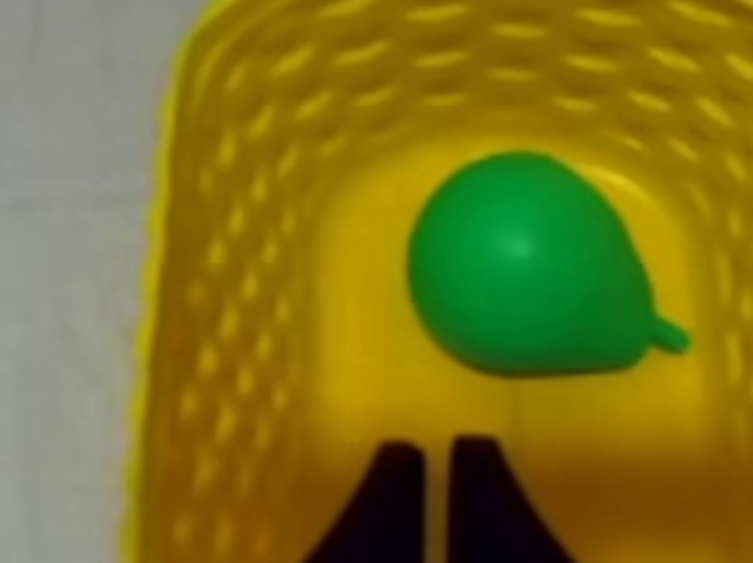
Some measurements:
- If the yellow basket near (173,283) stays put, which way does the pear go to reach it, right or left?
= left
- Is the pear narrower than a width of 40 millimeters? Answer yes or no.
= No
